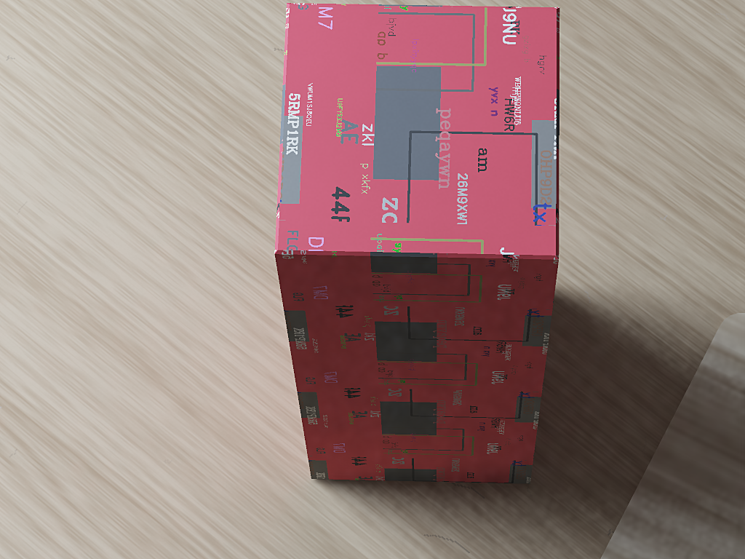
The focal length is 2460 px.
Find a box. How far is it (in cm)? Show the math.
Location: (419, 235)
Edge pixels: (275, 241), (558, 245)
Size in pixels = √((558 - 275)² + (245 - 241)²) = 283 px
Physical size ≈ 7.0 cm
Depth = focal length × physical size / size in pixels = 2460 × 7.0 / 283 = 60.8 cm
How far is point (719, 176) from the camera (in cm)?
82.7
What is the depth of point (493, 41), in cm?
62.8
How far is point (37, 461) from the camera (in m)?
0.797
